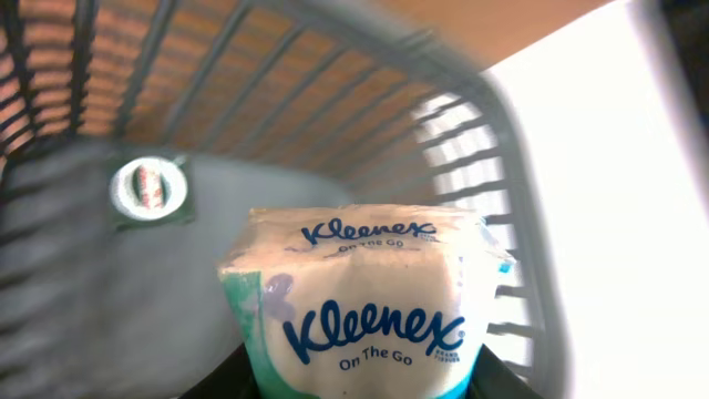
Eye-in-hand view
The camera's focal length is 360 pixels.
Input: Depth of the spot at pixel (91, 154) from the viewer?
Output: 13in
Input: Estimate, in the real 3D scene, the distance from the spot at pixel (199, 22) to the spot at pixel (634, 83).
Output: 16in
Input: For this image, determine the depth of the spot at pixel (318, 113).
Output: 14in
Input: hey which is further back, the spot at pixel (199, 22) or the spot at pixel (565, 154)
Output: The spot at pixel (565, 154)
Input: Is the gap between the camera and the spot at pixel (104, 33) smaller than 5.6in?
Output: No
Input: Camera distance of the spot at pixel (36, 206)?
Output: 12in
